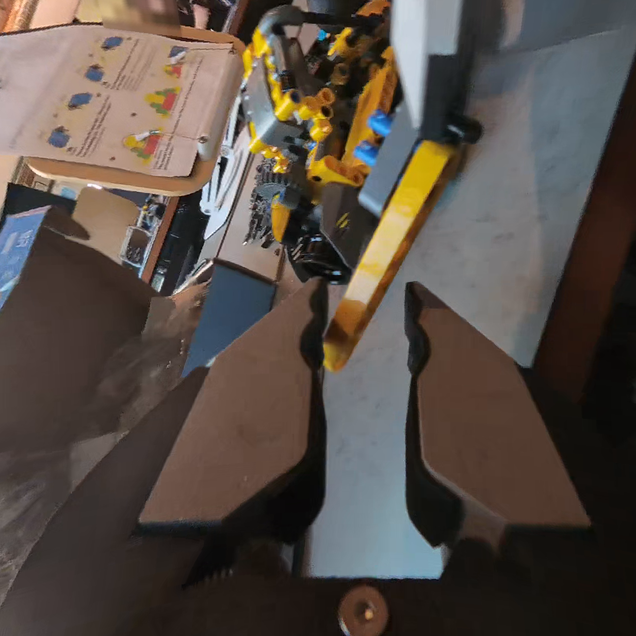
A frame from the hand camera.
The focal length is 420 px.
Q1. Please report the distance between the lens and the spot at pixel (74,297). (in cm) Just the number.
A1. 34.5

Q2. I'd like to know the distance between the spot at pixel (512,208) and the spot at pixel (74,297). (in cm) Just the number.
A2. 32.2

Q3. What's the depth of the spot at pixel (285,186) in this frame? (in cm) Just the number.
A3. 21.8

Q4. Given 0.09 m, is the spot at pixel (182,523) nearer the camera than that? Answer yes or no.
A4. Yes

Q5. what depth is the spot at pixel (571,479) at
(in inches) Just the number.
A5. 2.5

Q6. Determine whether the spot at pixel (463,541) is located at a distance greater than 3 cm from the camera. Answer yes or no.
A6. Yes

